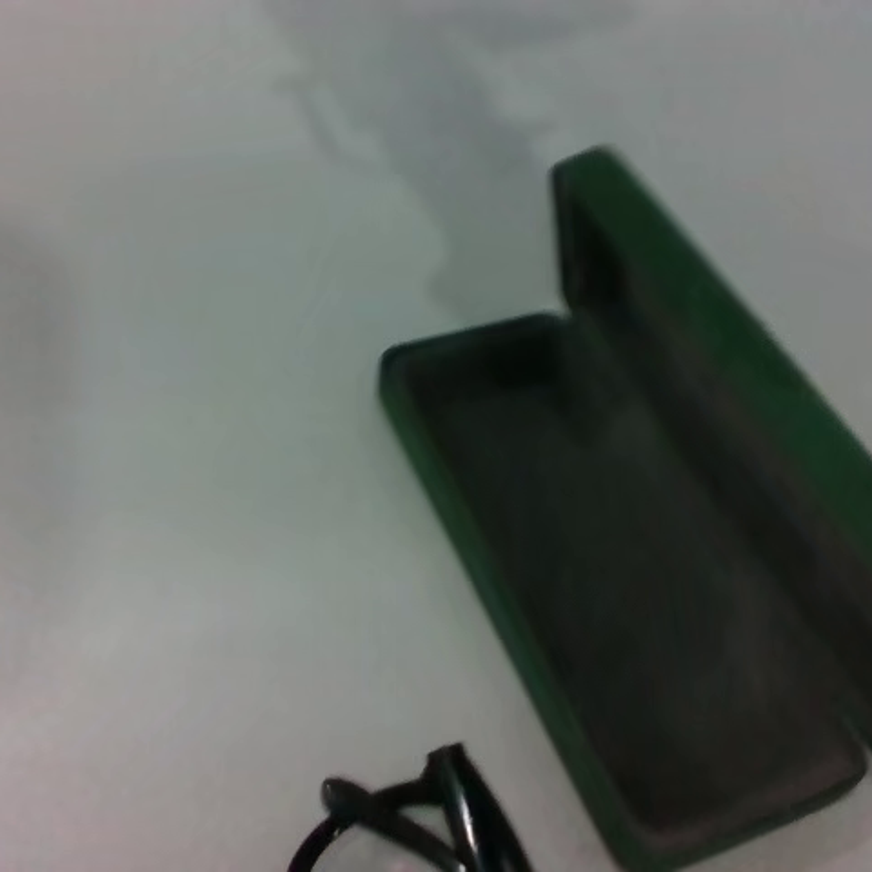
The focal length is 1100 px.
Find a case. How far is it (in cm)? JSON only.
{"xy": [687, 600], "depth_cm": 28.9}
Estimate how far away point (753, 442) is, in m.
0.258
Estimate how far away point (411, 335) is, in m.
0.348
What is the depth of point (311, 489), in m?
0.311
